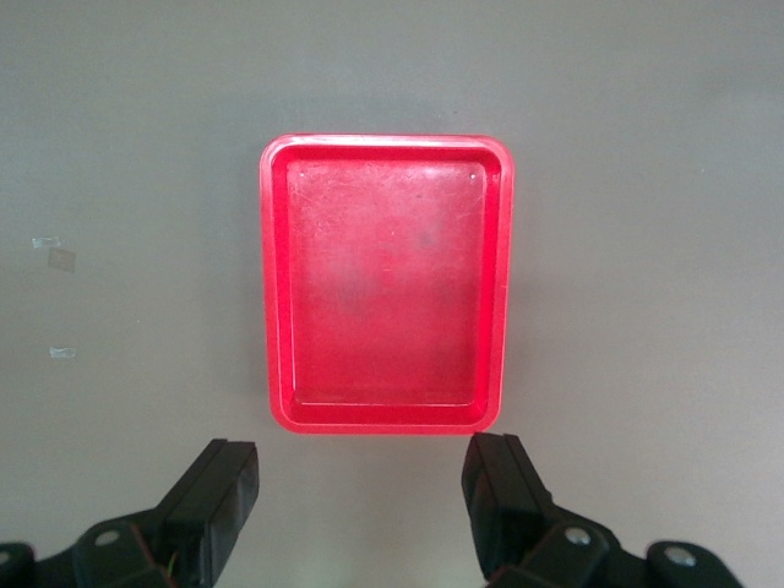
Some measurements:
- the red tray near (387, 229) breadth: 26.0cm
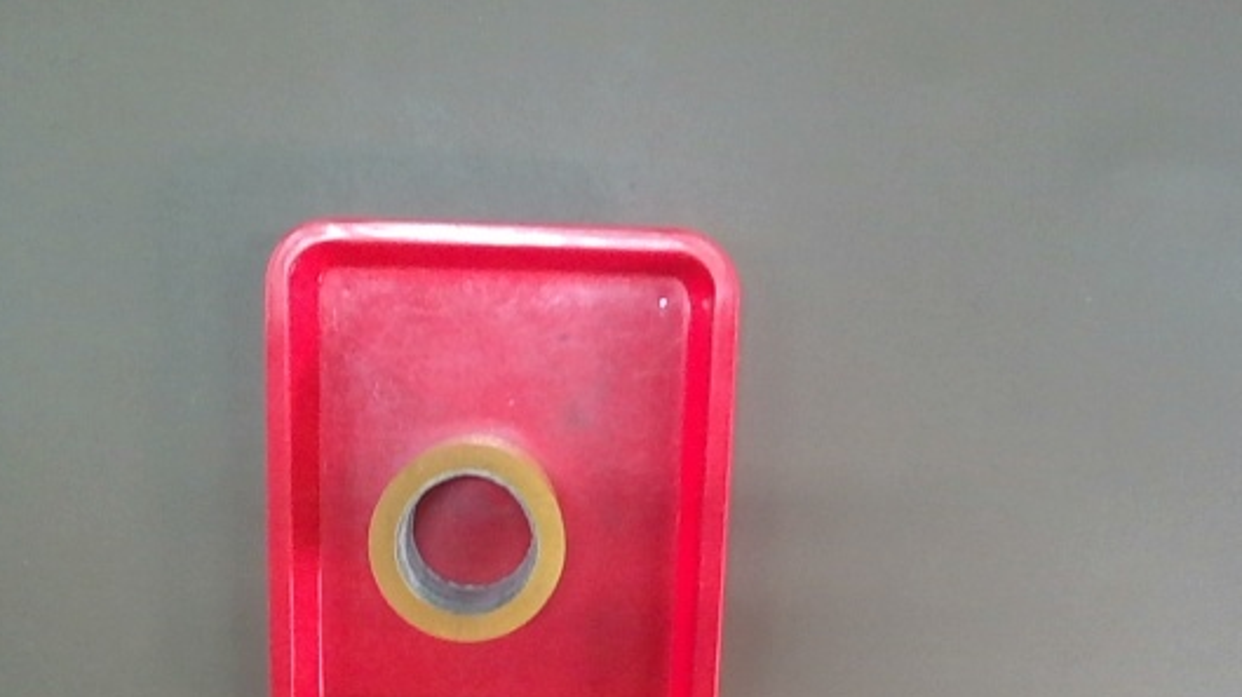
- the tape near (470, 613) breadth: 10.7cm
